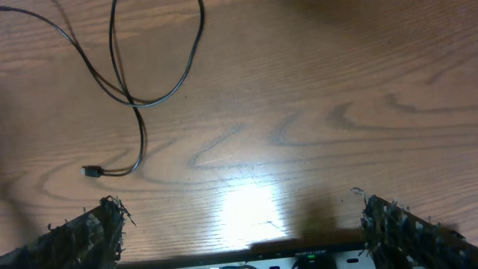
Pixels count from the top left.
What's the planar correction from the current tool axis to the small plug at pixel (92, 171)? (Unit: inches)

10.0in left, 6.4in down

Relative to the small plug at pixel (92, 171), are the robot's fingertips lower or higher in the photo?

lower

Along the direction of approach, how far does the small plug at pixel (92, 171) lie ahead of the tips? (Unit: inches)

11.0in

